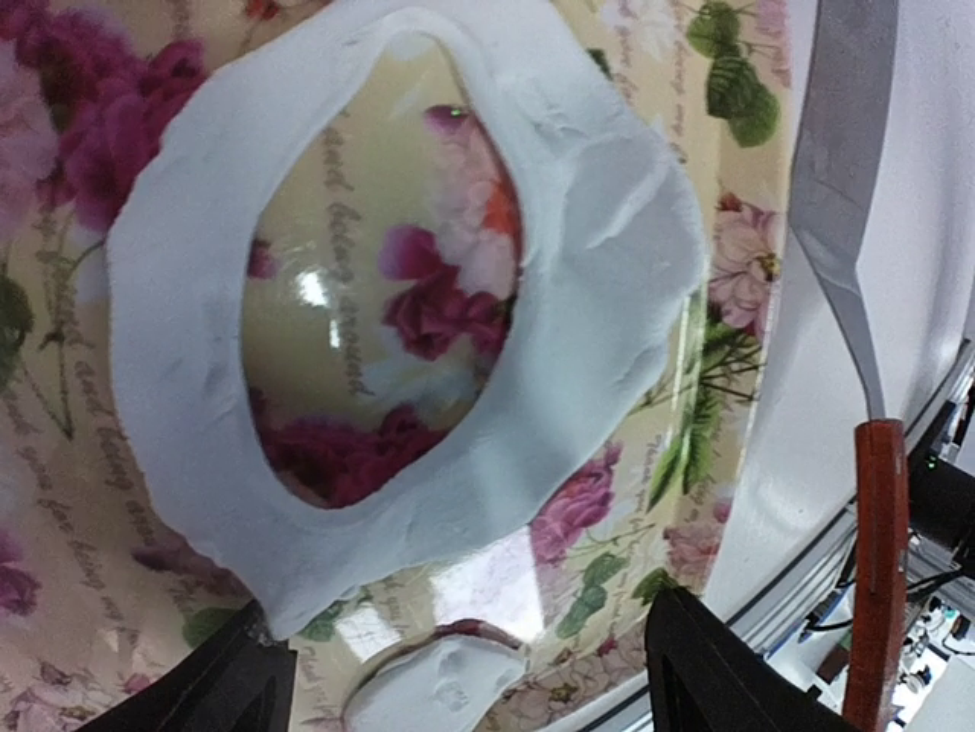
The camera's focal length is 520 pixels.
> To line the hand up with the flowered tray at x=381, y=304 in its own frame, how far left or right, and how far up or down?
1.6 cm to the left / 5.9 cm up
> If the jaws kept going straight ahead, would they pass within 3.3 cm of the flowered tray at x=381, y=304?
no
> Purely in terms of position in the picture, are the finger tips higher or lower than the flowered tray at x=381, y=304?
lower
